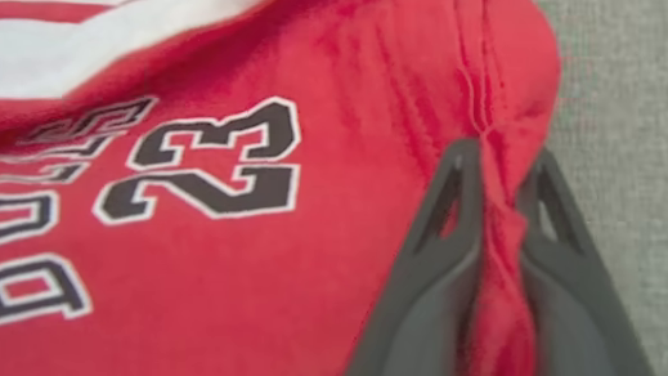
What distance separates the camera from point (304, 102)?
127 millimetres

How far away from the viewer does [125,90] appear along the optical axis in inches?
5.46

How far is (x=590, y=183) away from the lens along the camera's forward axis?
0.415ft

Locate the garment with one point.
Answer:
(36, 249)

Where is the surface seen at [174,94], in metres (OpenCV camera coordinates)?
(-0.032, -0.020, 0.139)

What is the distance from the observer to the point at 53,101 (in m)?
0.137

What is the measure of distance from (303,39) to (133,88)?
3.6 cm

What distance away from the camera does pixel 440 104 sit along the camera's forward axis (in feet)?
0.376

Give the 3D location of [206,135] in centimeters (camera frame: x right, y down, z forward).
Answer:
(-2.4, -1.0, 13.0)

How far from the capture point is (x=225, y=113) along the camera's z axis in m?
0.132

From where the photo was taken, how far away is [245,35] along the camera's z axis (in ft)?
0.450

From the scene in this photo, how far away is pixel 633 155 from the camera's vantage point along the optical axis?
127mm
